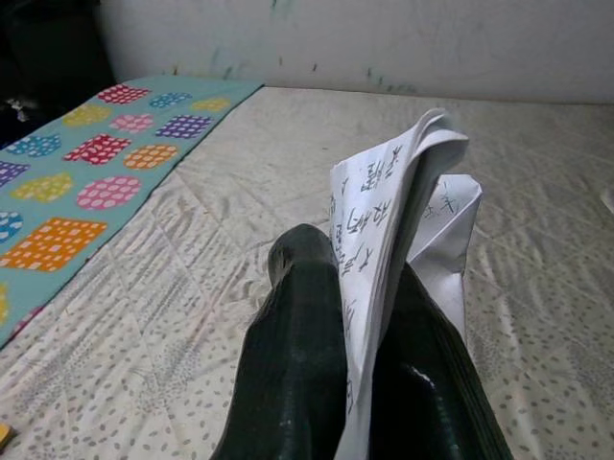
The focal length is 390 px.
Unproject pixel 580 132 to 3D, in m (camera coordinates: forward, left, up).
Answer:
(1.001, -0.696, 0.243)

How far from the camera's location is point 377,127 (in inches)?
41.28

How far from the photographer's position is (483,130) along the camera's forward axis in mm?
1020

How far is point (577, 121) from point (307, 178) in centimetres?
78.0

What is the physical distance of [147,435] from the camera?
416 mm

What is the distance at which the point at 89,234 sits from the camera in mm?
706

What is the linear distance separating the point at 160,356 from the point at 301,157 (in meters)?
0.566

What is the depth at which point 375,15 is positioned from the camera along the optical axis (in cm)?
116.9

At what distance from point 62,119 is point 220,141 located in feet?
1.622

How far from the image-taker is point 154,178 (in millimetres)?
860

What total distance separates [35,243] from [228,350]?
44.6cm

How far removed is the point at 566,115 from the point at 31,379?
1.318 metres

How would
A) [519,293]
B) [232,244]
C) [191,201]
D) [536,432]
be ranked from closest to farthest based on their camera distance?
1. [536,432]
2. [519,293]
3. [232,244]
4. [191,201]

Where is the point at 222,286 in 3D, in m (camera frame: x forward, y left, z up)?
(0.591, 0.132, -0.089)

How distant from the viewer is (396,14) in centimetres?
115.4

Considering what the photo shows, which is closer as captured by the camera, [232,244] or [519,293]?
[519,293]

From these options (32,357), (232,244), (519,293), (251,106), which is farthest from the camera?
(251,106)

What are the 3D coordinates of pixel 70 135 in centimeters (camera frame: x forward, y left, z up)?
(102.8, 63.2, 24.4)

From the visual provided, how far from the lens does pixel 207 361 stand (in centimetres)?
48.7

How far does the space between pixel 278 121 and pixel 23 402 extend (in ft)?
2.795

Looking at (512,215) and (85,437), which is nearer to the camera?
(85,437)

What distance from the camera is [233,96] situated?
4.089 ft

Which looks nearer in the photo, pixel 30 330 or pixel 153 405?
pixel 153 405
